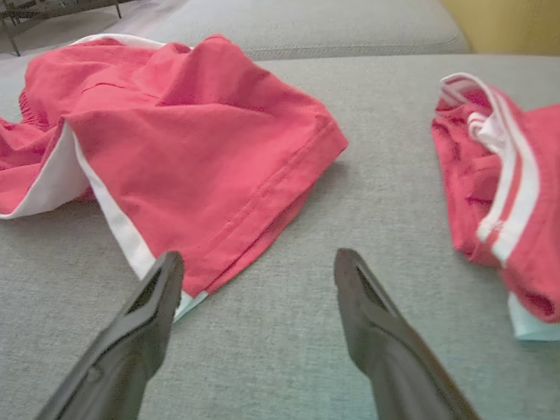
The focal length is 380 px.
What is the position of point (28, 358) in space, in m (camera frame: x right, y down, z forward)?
(-0.117, 0.070, 0.164)

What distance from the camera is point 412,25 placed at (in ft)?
1.991

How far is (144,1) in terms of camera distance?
2.712 metres

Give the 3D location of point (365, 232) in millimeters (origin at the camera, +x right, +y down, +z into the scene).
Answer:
(44, 12, 200)

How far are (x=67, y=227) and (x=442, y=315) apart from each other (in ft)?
0.676

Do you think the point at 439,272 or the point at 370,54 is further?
the point at 370,54

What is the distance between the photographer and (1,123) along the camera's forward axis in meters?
0.239

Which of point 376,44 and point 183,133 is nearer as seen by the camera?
point 183,133

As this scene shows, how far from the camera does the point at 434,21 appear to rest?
623 millimetres

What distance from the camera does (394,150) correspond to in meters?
0.251

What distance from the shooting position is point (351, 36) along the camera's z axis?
0.591 m

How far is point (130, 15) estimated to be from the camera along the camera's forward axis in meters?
2.391

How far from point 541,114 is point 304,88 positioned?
175 mm

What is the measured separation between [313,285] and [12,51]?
2453 millimetres

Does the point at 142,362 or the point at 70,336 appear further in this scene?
the point at 70,336

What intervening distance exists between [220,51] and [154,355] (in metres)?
0.185

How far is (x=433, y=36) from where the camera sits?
59.4cm

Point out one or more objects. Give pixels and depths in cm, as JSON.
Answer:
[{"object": "garment", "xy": [173, 129], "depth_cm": 19.6}]
